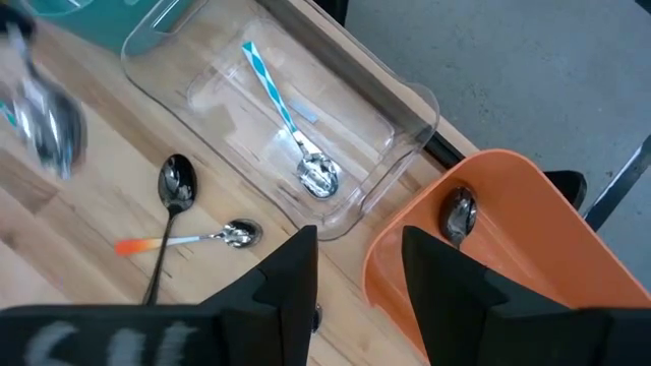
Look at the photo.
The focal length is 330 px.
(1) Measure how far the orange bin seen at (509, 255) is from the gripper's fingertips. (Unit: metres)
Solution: 0.352 m
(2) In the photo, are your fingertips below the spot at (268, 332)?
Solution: No
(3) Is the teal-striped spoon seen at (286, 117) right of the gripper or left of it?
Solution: Left
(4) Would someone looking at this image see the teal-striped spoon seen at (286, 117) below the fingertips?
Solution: No
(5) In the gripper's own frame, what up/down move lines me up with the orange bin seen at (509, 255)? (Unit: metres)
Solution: 0.161 m down
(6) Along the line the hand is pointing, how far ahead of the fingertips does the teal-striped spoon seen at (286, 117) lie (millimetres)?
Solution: 285 mm
